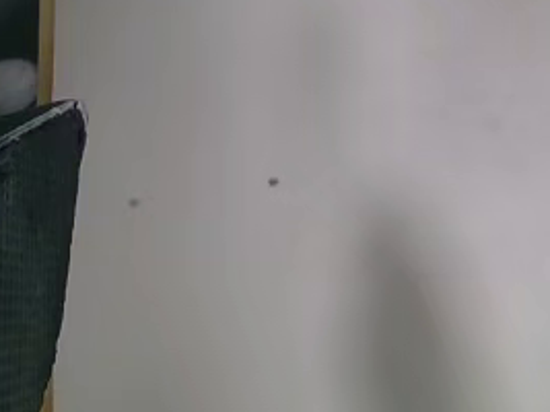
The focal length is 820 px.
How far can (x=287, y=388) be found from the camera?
17.7 centimetres

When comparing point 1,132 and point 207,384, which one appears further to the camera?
point 207,384

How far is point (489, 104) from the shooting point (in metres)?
0.217

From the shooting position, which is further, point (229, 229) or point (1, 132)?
point (229, 229)

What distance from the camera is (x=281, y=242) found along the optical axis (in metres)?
0.197

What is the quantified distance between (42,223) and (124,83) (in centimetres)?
15.1

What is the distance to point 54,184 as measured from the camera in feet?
0.300

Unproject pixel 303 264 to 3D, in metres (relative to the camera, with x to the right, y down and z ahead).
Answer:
(0.007, 0.013, 0.193)

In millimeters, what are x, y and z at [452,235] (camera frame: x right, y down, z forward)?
(42, 7, 195)

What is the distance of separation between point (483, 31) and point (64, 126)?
16.7cm

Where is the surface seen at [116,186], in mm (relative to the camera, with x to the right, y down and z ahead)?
(-41, -5, 211)

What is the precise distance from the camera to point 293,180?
20.7 centimetres

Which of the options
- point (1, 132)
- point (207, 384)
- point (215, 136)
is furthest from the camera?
point (215, 136)

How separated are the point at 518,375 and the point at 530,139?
0.213 feet

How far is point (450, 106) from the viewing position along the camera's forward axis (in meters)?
0.218

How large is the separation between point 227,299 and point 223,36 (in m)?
0.087

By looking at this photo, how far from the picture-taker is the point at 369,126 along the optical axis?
0.706 feet

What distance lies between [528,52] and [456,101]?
0.029 m

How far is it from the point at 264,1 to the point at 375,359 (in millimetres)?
120

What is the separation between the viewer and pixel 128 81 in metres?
0.232

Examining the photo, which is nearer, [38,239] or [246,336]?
[38,239]

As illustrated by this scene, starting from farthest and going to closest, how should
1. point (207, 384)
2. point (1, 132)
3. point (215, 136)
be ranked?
point (215, 136) > point (207, 384) > point (1, 132)

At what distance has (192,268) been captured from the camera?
19.5cm
